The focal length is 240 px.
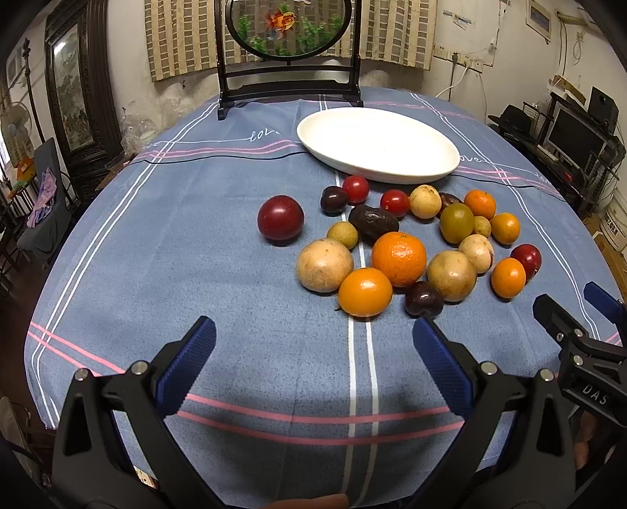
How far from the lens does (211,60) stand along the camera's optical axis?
2.843 ft

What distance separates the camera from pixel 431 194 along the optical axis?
9.01 inches

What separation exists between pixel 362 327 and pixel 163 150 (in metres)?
0.435

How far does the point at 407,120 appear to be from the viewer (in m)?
0.393

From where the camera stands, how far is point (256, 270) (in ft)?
0.661

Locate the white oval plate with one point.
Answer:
(447, 165)

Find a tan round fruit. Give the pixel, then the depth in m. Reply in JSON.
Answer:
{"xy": [324, 265], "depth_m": 0.175}

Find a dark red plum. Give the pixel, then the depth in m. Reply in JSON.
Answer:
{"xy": [280, 217], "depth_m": 0.204}

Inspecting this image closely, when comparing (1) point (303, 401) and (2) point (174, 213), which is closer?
(1) point (303, 401)

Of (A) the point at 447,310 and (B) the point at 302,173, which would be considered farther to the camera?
(B) the point at 302,173

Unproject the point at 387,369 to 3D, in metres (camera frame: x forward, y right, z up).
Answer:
(0.142, 0.050, -0.081)

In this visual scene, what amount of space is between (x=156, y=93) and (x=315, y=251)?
1515 millimetres

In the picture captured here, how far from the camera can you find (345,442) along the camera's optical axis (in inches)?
4.08

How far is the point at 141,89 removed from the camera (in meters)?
0.917

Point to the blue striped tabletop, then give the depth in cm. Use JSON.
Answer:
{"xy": [176, 255], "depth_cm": 21.2}

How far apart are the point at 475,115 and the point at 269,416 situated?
5.434ft

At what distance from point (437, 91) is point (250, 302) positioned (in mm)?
1432

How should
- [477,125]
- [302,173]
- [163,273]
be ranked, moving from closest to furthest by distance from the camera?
[163,273], [302,173], [477,125]

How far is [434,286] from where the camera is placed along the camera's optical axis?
0.169m

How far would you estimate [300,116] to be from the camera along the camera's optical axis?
1.496 ft

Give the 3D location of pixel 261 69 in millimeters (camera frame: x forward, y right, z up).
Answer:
(470, -130, 449)
